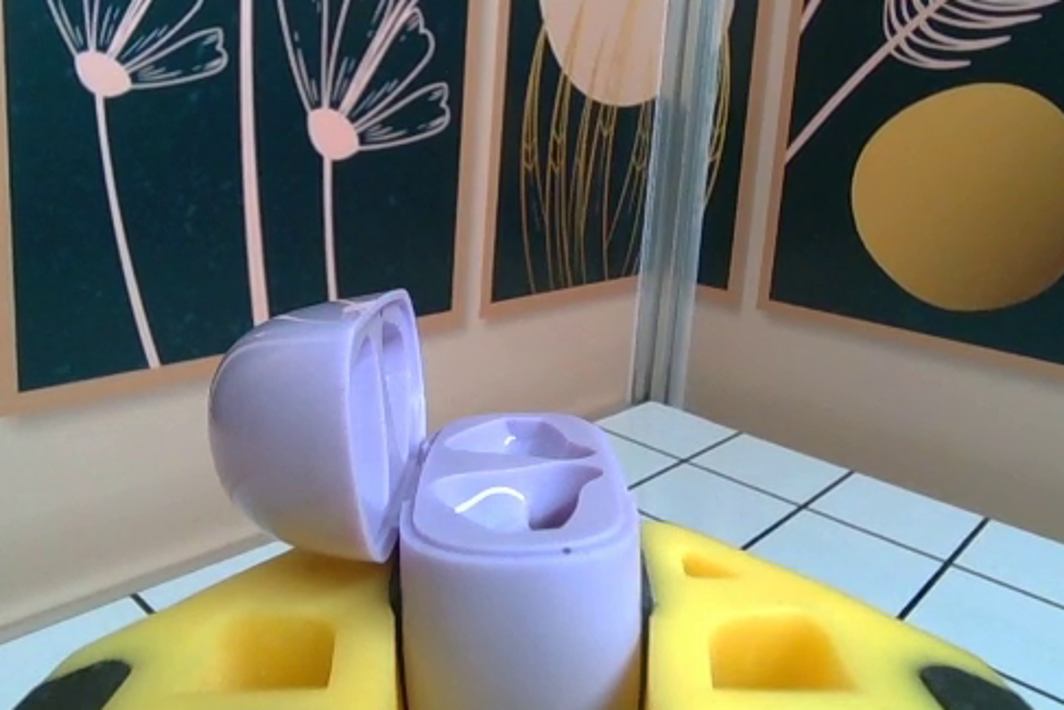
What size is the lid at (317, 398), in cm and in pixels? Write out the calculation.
Real size ~ 2.2 cm
Edges: (317, 306), (317, 551)
Size in the image = 551 - 306 = 245 px
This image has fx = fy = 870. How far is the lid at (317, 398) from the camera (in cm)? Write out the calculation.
Distance = focal length * real size / size in the image = 870 * 2.2 / 245 = 7.8 cm
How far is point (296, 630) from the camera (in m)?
0.073
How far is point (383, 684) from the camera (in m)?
0.066
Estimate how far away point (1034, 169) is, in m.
0.645
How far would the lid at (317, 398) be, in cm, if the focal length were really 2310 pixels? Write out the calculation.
Distance = focal length * real size / size in the image = 2310 * 2.2 / 245 = 20.7 cm
